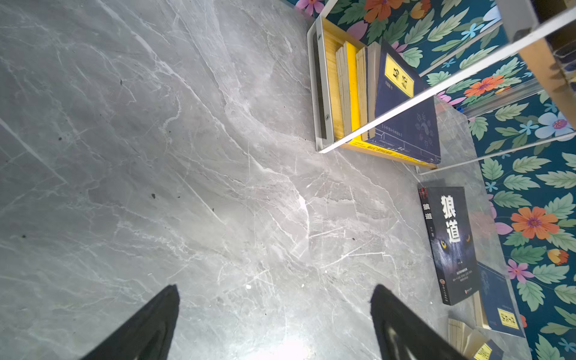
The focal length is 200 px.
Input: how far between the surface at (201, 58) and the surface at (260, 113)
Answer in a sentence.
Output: They're about 90 millimetres apart.
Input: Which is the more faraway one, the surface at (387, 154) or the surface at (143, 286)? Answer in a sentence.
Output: The surface at (387, 154) is the more distant one.
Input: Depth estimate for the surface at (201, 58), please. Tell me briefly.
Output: Maybe 239 millimetres.
